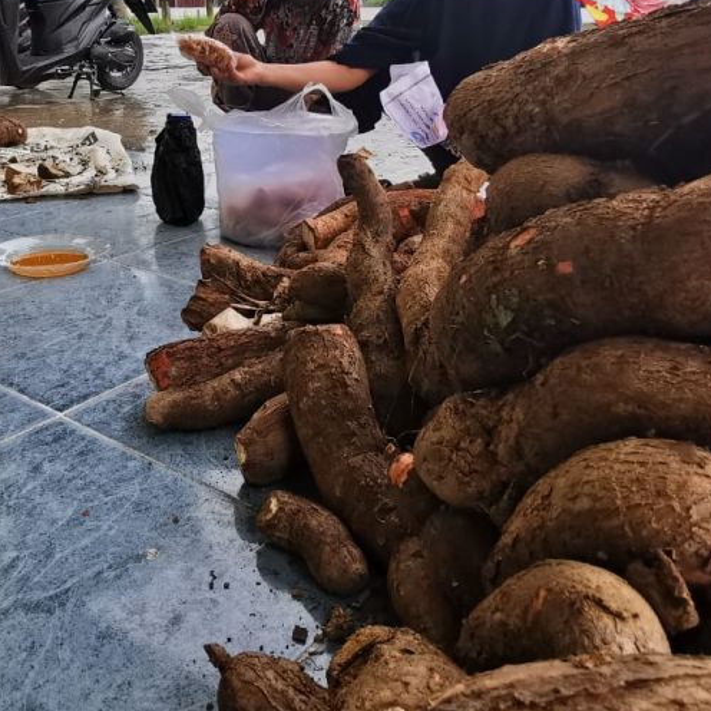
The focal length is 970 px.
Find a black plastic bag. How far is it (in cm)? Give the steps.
Position in the image: (179, 174)
Opposite edges: (175, 115), (181, 222)
Span in the image = sqrt((181 - 175)^2 + (222 - 115)^2) = 107 px
Physical span ≈ 22.9 cm
Depth = focal length * physical span / span in the image = 970 * 22.9 / 107 = 207.6 cm
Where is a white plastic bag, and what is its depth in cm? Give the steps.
Position in the image: (275, 165)
Opposite edges: (222, 235), (330, 93)
Span in the image = sqrt((330 - 222)^2 + (235 - 93)^2) = 178 px
Physical span ≈ 34.4 cm
Depth = focal length * physical span / span in the image = 970 * 34.4 / 178 = 187.5 cm
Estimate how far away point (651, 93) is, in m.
0.921
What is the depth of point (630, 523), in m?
0.765
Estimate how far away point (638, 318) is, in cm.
86.8
